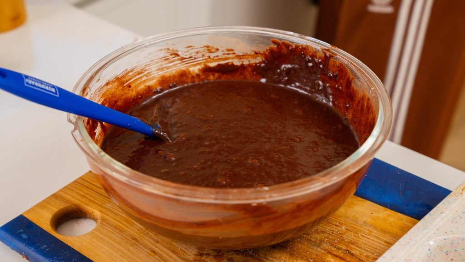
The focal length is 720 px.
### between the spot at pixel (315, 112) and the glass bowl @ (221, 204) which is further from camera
That's the spot at pixel (315, 112).

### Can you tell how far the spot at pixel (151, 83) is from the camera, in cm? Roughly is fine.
72 cm or so.

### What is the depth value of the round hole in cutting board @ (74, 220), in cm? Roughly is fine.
Close to 64 cm.

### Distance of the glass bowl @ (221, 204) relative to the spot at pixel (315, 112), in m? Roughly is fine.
Straight line: 0.20 m.

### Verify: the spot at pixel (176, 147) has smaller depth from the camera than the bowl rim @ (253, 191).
No

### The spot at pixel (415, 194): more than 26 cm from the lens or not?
Yes

